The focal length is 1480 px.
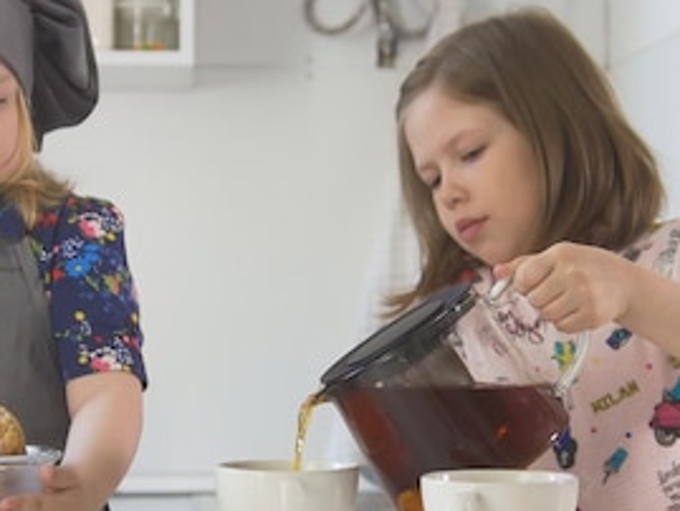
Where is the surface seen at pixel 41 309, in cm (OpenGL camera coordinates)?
(-24, -4, -118)

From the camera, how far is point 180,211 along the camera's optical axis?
7.44 ft

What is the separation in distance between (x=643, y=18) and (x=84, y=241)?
120cm

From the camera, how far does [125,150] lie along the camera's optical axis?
2258 millimetres

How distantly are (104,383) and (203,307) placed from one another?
3.73 feet

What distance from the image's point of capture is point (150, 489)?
2.05 metres

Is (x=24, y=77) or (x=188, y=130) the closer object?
(x=24, y=77)

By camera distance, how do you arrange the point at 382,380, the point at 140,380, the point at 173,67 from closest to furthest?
1. the point at 382,380
2. the point at 140,380
3. the point at 173,67

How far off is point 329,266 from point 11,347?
1.15m

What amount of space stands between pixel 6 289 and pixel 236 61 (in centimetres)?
114

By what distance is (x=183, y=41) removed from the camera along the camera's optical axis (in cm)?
204

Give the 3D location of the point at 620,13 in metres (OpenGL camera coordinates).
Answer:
(0.43, 0.37, -2.28)

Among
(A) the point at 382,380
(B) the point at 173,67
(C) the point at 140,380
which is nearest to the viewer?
(A) the point at 382,380

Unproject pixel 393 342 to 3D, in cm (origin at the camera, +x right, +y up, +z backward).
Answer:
(3, -5, -87)

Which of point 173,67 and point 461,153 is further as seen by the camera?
point 173,67

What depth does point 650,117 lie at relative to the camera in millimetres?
2117

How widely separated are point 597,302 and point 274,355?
4.55ft

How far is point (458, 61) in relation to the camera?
132cm

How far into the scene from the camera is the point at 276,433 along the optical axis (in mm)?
2275

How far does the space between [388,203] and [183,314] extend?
0.36 meters

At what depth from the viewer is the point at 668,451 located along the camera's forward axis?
4.11 feet

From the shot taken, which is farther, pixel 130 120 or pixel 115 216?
pixel 130 120

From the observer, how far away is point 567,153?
1.31 m
